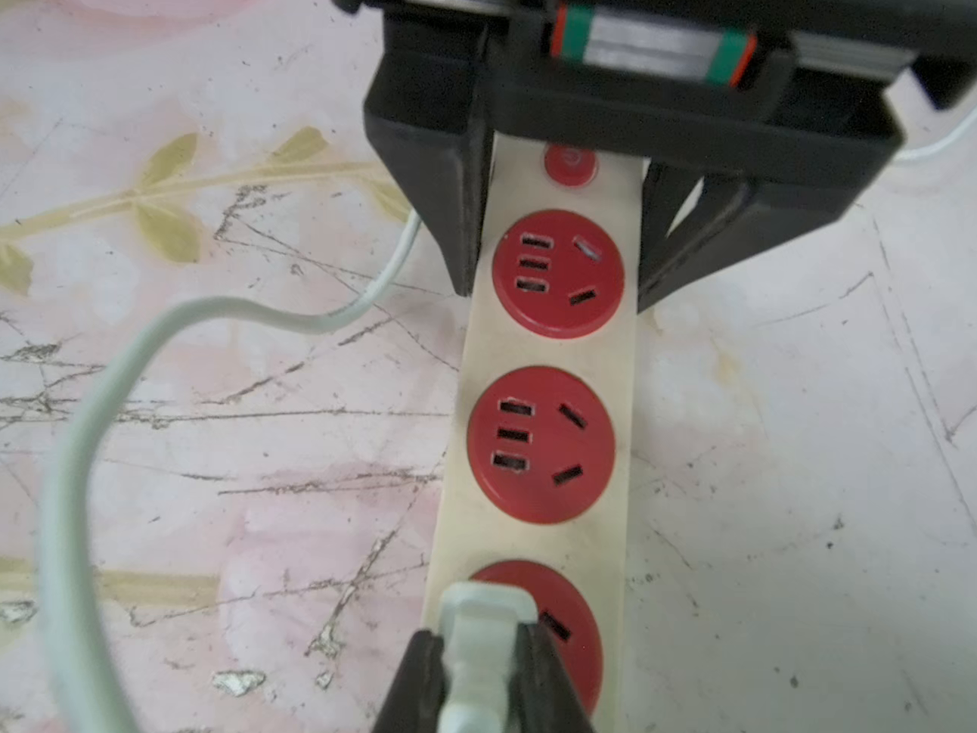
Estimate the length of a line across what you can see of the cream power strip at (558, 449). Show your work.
Real size ≈ 4.7 cm
Endpoints: (448, 445), (630, 452)
Apparent size = √((630 - 448)² + (452 - 445)²) = 182 px
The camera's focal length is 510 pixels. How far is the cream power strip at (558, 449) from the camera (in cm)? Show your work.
Depth = focal length · real size / apparent size = 510 · 4.7 / 182 = 13.2 cm
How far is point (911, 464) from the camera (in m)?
0.167
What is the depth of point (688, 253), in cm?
12.3
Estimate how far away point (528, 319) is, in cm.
13.9
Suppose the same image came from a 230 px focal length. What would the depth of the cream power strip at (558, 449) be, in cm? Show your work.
Depth = focal length · real size / apparent size = 230 · 4.7 / 182 = 5.9 cm
